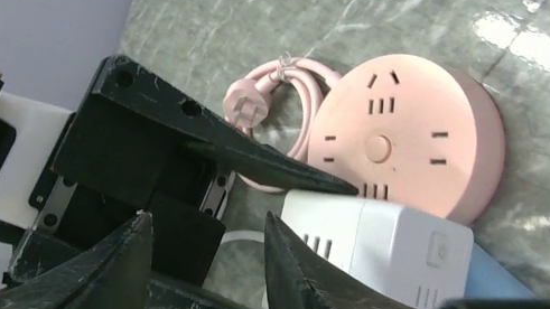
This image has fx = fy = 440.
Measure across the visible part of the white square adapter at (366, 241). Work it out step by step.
Physical size ≈ 7.8 cm
Edge pixels: (282, 212), (467, 276)
Size in pixels = sqrt((467 - 282)^2 + (276 - 212)^2) = 196 px
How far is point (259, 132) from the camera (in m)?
0.362
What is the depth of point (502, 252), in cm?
20.4
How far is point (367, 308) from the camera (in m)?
0.074
